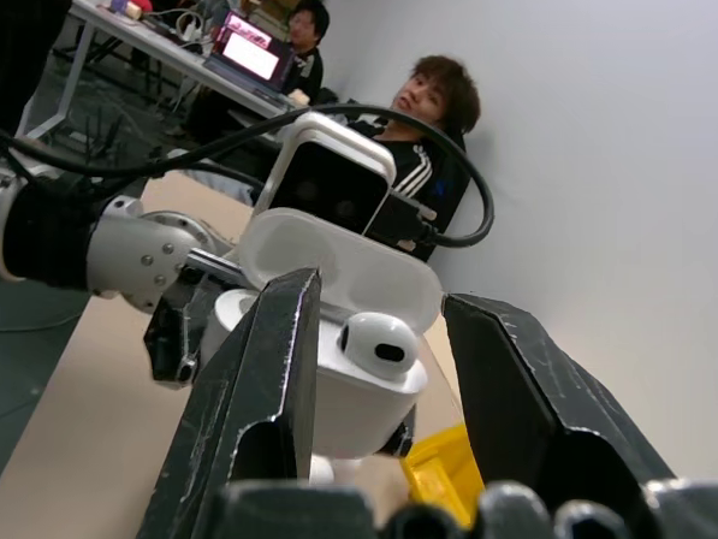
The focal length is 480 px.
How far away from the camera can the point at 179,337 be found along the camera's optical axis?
13.8 centimetres

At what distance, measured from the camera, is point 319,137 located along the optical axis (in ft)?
0.587

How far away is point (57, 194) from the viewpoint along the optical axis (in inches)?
9.77

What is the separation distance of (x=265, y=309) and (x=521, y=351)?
39 millimetres

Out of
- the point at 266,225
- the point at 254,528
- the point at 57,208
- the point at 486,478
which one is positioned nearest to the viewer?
the point at 254,528

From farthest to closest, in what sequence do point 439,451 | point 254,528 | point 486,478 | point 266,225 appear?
1. point 439,451
2. point 266,225
3. point 486,478
4. point 254,528

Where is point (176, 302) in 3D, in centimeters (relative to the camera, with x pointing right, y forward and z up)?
(-6.0, 15.4, -1.1)

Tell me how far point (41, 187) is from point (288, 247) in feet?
0.548

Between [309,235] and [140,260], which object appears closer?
[309,235]

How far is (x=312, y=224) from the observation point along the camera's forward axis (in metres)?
0.170

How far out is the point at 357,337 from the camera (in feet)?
0.400

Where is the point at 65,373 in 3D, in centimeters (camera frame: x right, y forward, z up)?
(-18.8, 29.8, -6.7)

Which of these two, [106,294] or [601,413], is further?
[106,294]

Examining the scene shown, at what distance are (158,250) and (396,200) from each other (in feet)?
0.440

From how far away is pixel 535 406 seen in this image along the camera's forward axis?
6.4 centimetres

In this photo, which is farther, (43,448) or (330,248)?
(43,448)

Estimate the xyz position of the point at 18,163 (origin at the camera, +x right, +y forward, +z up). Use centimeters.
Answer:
(-18.3, 25.0, 5.7)

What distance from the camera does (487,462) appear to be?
0.080 m

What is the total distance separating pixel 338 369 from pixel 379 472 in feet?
0.992

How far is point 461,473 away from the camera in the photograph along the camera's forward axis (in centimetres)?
39.0

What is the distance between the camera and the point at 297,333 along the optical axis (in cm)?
7.0
